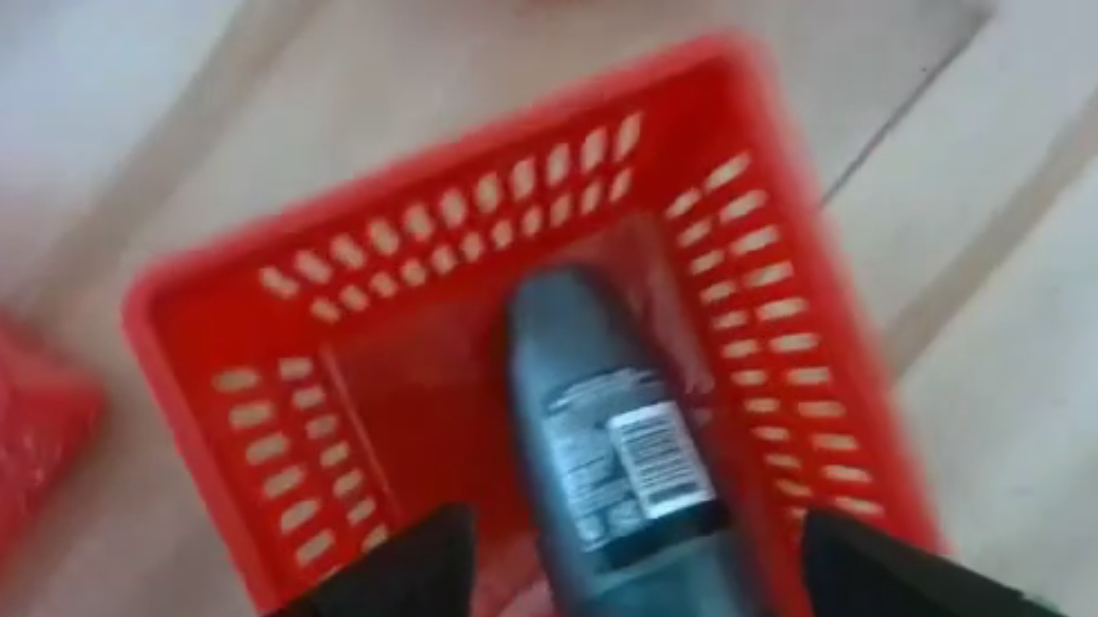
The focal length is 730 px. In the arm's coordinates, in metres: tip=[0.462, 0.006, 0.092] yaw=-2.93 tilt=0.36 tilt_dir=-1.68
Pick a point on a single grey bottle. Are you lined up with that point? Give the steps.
Single grey bottle: pixel (622, 515)
Where the gripper would land: (593, 494)
Offset right in the picture: about 0.005 m
Offset up in the picture: about -0.004 m
Picture right, in the arm's axes = (cos(yaw), sin(yaw)) = (cos(-2.93), sin(-2.93)) = (-0.978, -0.210)
Picture up, in the arm's axes = (-sin(yaw), cos(yaw)) = (0.210, -0.978)
Move = offset right * picture right + offset up * picture up = 0.005 * (-0.978, -0.210) + (-0.004) * (0.210, -0.978) = (-0.006, 0.003) m
Goal = tip + move = (0.462, 0.006) + (-0.006, 0.003) = (0.456, 0.009) m
Length of the move = sqrt((-0.006)^2 + 0.003^2) = 0.007 m
Lined up (within 0.02 m)? 0.007 < 0.02, so yes
